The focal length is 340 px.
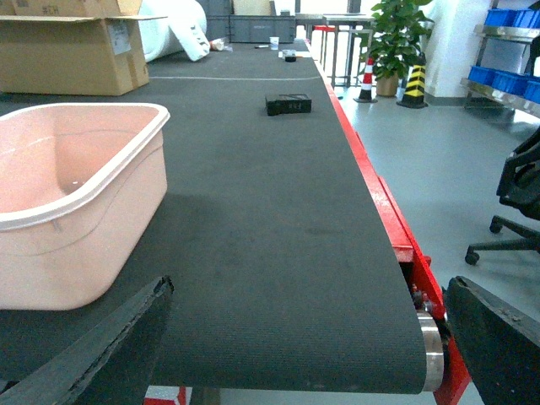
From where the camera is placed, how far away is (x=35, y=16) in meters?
1.11

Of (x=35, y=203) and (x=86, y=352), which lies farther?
(x=35, y=203)

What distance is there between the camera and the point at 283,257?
0.44 m

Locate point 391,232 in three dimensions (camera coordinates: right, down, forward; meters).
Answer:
(0.171, 0.033, 0.497)

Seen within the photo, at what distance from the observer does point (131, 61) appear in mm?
1264

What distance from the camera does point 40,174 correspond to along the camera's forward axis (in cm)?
53.2

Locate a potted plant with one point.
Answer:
(396, 35)

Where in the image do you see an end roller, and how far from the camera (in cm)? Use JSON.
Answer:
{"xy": [430, 338], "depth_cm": 35.2}

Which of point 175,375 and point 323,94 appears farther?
point 323,94

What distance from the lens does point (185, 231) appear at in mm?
491

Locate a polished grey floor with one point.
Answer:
(439, 161)

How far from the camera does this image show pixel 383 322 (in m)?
0.36

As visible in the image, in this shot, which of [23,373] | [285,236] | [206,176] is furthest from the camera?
[206,176]

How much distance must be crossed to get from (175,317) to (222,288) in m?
0.06

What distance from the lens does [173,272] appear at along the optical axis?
419 millimetres

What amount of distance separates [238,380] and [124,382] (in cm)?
29.3

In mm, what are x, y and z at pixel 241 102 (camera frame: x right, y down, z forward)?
(-114, -361, 1134)

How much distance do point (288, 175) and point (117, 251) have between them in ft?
1.17

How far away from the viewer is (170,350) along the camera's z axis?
343mm

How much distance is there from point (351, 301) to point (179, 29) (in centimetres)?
193.6
